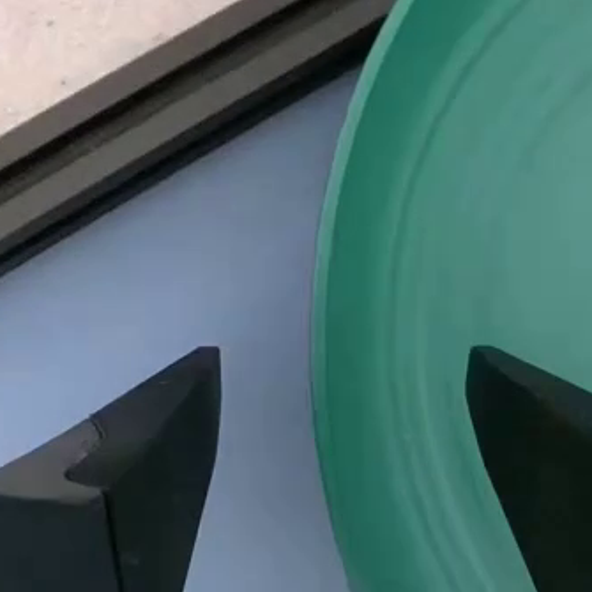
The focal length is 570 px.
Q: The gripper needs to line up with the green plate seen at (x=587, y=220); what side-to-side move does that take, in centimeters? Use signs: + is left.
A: -5.6
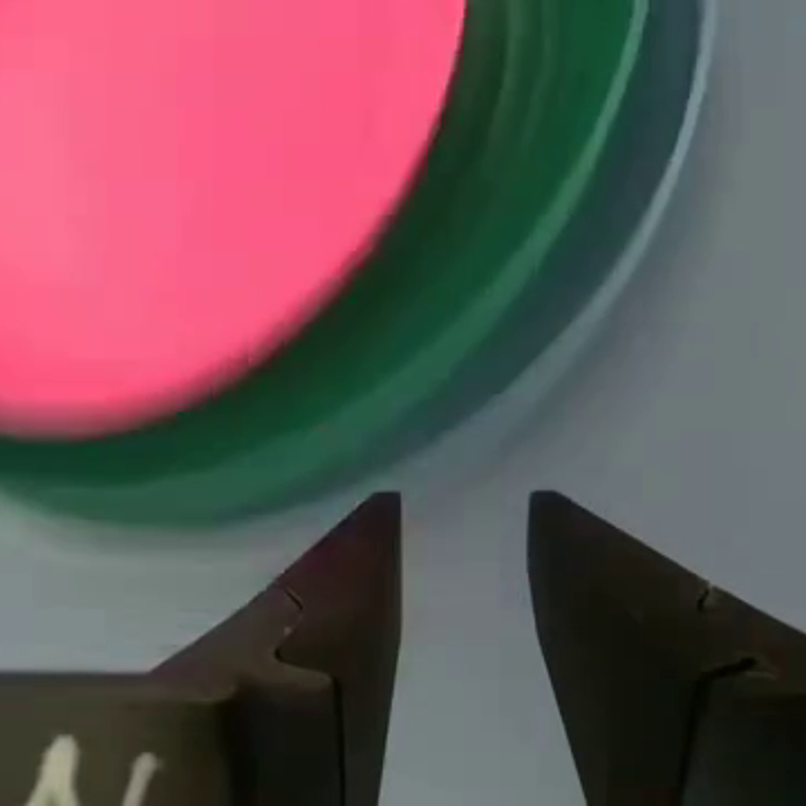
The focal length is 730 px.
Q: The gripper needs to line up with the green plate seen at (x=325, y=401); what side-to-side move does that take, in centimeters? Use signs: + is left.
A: 2.6
